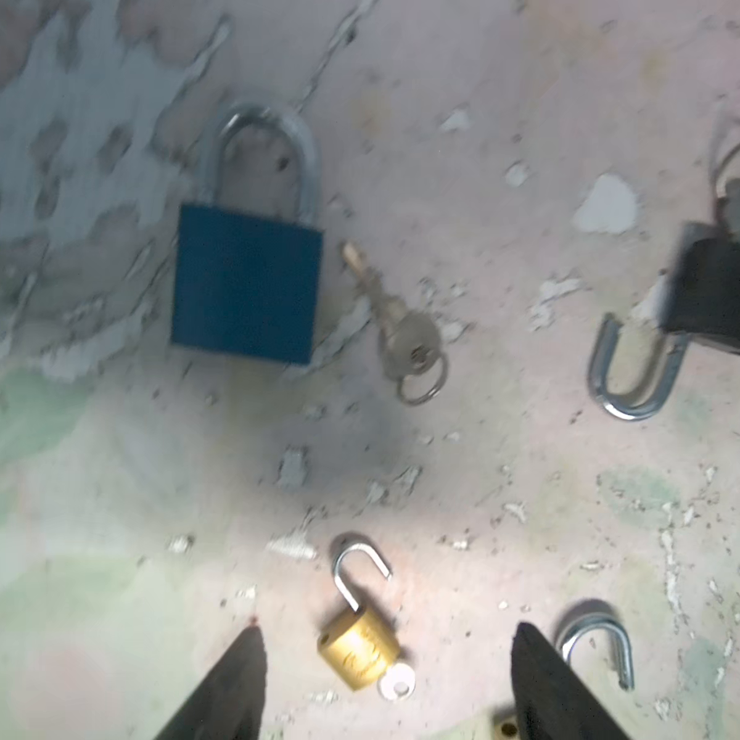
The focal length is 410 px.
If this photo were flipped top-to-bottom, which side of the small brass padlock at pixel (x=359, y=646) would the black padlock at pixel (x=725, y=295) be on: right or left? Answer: right
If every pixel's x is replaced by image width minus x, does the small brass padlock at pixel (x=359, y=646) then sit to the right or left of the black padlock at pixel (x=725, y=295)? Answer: right
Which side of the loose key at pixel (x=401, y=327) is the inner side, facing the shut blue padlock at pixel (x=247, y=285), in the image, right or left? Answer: left
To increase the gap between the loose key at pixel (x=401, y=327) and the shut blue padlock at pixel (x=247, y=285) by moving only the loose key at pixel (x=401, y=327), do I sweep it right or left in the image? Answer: right
